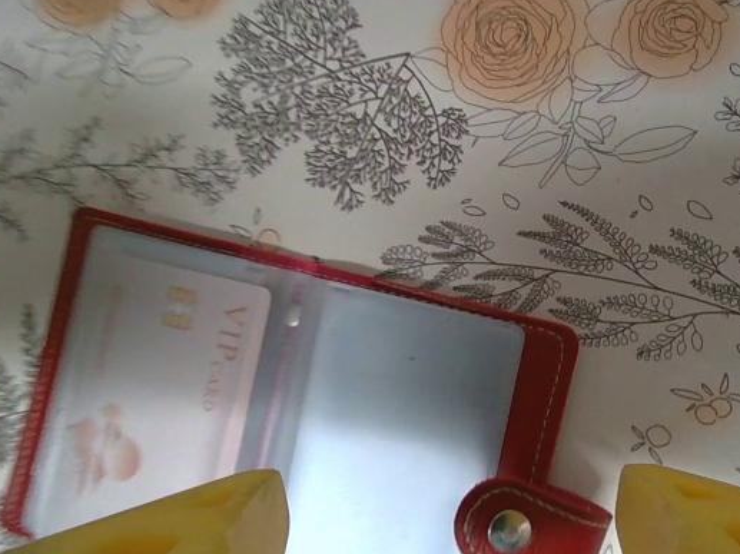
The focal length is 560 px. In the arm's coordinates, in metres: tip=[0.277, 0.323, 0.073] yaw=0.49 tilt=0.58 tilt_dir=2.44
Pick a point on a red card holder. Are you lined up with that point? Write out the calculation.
Red card holder: at (528, 534)
Going straight down, the gripper lands at: (500, 434)
Error right in the picture ≈ 0.009 m
Error up in the picture ≈ -0.017 m
Picture right, in the arm's axes = (cos(yaw), sin(yaw)) = (cos(0.49), sin(0.49)) = (0.882, 0.471)
Picture up, in the arm's axes = (-sin(yaw), cos(yaw)) = (-0.471, 0.882)
Move = error right × picture right + error up × picture up = 0.009 × (0.882, 0.471) + (-0.017) × (-0.471, 0.882) = (0.016, -0.011) m
New position = tip + move = (0.277, 0.323) + (0.016, -0.011) = (0.293, 0.312) m
Distance to move = √(0.016² + (-0.011)²) = 0.019 m
Lined up (within 0.02 m)? 0.019 < 0.02, so yes
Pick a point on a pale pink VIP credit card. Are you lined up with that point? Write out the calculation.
Pale pink VIP credit card: at (152, 420)
Going straight down, the gripper lands at: (500, 434)
Error right in the picture ≈ -0.107 m
Error up in the picture ≈ 0.001 m
Picture right, in the arm's axes = (cos(yaw), sin(yaw)) = (cos(0.49), sin(0.49)) = (0.882, 0.471)
Picture up, in the arm's axes = (-sin(yaw), cos(yaw)) = (-0.471, 0.882)
Move = error right × picture right + error up × picture up = -0.107 × (0.882, 0.471) + 0.001 × (-0.471, 0.882) = (-0.095, -0.050) m
New position = tip + move = (0.277, 0.323) + (-0.095, -0.050) = (0.182, 0.273) m
Distance to move = √((-0.095)² + (-0.050)²) = 0.107 m
Lined up (within 0.02 m)? 0.107 ≥ 0.02, so no
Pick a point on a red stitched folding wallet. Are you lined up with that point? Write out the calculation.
Red stitched folding wallet: at (206, 358)
Going straight down, the gripper lands at: (500, 434)
Error right in the picture ≈ -0.088 m
Error up in the picture ≈ 0.021 m
Picture right, in the arm's axes = (cos(yaw), sin(yaw)) = (cos(0.49), sin(0.49)) = (0.882, 0.471)
Picture up, in the arm's axes = (-sin(yaw), cos(yaw)) = (-0.471, 0.882)
Move = error right × picture right + error up × picture up = -0.088 × (0.882, 0.471) + 0.021 × (-0.471, 0.882) = (-0.088, -0.023) m
New position = tip + move = (0.277, 0.323) + (-0.088, -0.023) = (0.189, 0.300) m
Distance to move = √((-0.088)² + (-0.023)²) = 0.091 m
Lined up (within 0.02 m)? 0.091 ≥ 0.02, so no
